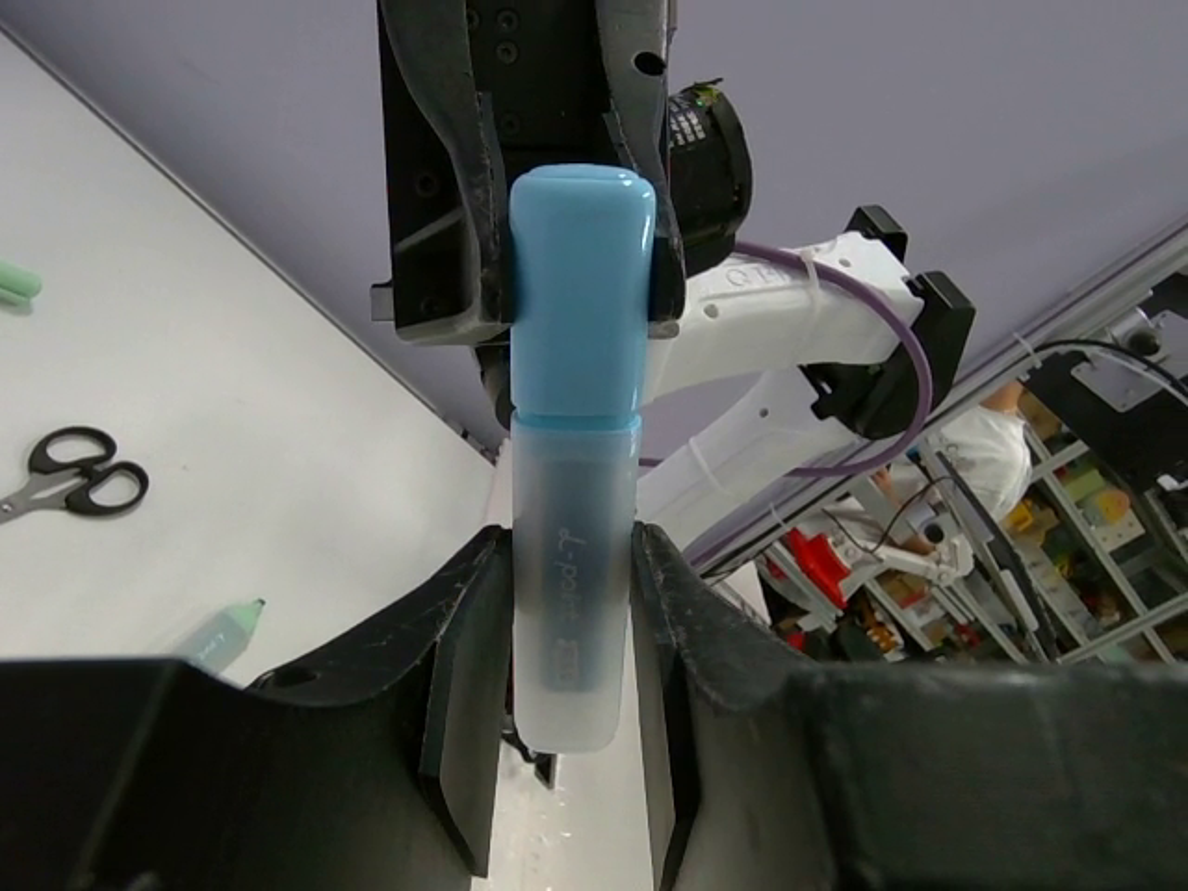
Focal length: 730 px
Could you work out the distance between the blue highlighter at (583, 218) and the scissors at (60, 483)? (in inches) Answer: About 16.4 in apart.
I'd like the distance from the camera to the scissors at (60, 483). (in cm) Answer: Around 40.0 cm.
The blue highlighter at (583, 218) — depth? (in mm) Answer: Around 113 mm.
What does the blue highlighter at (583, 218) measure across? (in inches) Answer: 0.9 in or so.
